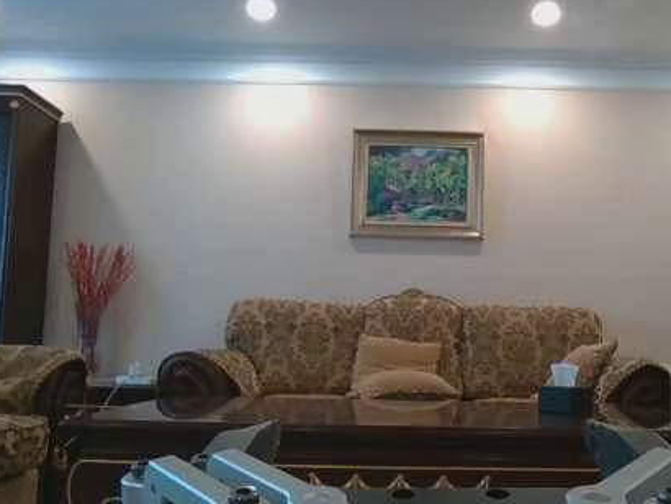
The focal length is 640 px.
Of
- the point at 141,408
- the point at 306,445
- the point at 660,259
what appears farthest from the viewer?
the point at 660,259

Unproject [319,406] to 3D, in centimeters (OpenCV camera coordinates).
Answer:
(-4.9, 51.1, 210.9)

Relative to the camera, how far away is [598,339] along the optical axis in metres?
3.365

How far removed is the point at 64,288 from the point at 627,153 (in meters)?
3.552

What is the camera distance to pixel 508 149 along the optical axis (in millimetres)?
3923

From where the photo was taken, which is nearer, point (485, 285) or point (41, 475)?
point (41, 475)

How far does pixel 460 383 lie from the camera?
3.395 meters

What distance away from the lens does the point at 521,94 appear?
13.028 feet

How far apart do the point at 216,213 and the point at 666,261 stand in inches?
108.80

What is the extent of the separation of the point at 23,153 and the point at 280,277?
1602 mm

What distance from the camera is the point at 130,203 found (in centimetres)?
410.3

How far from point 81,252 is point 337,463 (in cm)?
270.0

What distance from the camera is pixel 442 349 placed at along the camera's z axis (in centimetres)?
345.7

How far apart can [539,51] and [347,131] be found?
129.5 cm

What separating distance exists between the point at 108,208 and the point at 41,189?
0.384 meters

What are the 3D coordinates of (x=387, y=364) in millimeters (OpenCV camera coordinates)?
(274, 590, 3343)

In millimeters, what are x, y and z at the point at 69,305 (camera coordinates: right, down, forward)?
(-1597, 327, 4040)

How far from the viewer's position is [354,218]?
3.941 m

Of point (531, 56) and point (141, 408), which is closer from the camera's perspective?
point (141, 408)

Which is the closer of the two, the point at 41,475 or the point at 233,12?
the point at 41,475

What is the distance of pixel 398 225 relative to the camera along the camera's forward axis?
3914 millimetres

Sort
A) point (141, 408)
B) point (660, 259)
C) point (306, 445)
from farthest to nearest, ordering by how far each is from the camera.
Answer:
point (660, 259), point (141, 408), point (306, 445)

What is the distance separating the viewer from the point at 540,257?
3793 millimetres
